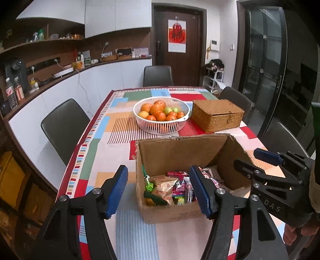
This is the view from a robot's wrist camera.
The 3D distance between the patchwork tablecloth @ (x=112, y=128) and the open cardboard box @ (x=180, y=157) comes to 0.376 m.
The open cardboard box @ (x=180, y=157) appears at a camera distance of 0.297 m.
In the real scene, the green packet @ (x=155, y=196) and the closed wicker box @ (x=217, y=116) are separated by 0.405 m, point to point.
From the viewpoint of this photo, the red poster @ (x=177, y=36) is 1.632 m away.
The camera's distance to the closed wicker box @ (x=217, y=116) is greater than its distance to the green packet @ (x=155, y=196) by 0.250 m.
The z-distance from the camera to pixel (x=201, y=232) is 0.214 m.
The red poster @ (x=177, y=36) and the pale biscuit pouch @ (x=164, y=187) are 2.356 m apart.
